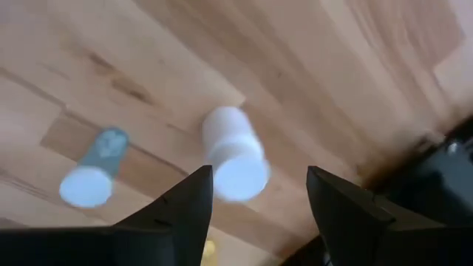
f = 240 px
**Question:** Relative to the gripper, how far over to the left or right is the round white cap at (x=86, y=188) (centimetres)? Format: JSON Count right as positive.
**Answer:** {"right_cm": -10.2}

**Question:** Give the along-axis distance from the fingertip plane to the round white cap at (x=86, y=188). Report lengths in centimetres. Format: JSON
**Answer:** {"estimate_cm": 2.5}

